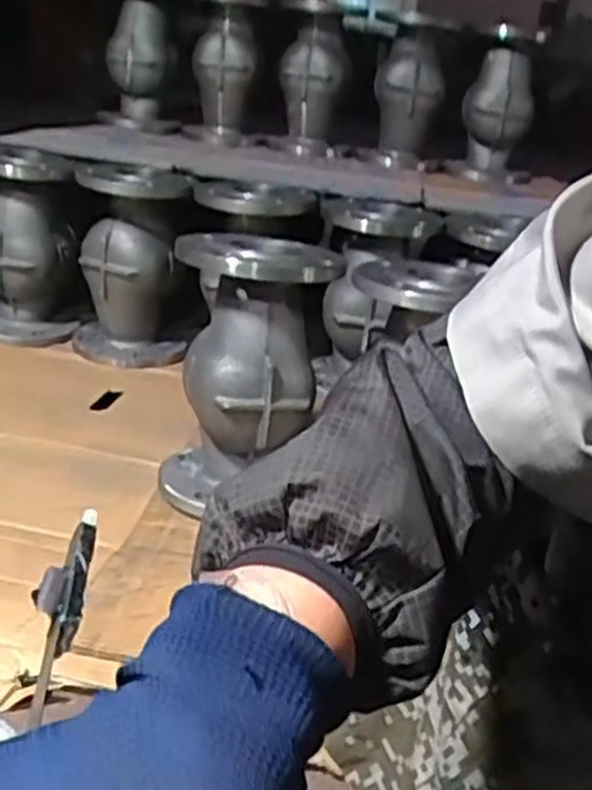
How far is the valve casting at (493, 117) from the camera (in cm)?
158.0
